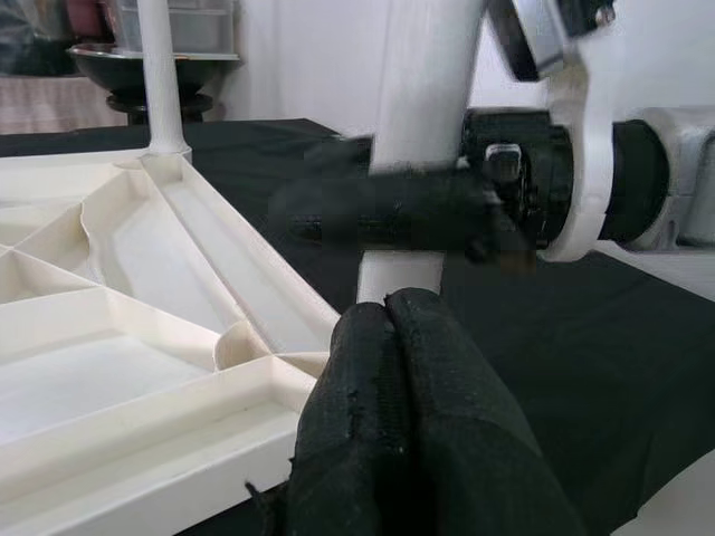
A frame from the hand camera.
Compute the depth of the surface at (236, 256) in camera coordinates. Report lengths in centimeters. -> 36.8 cm
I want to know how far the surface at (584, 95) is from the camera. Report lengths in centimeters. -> 14.0 cm
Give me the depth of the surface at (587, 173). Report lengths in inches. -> 5.9 in
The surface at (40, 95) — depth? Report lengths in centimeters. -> 118.7 cm
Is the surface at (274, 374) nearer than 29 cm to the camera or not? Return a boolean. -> True
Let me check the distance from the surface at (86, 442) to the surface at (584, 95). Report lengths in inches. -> 8.7 in
